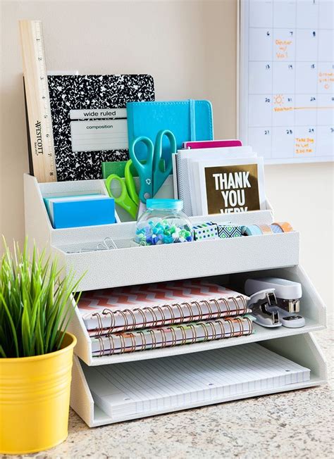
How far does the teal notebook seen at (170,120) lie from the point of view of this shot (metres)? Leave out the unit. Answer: 1.45
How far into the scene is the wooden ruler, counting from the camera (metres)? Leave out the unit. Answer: 1.38
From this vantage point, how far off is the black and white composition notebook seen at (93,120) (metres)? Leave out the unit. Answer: 1.42
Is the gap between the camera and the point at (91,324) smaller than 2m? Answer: Yep
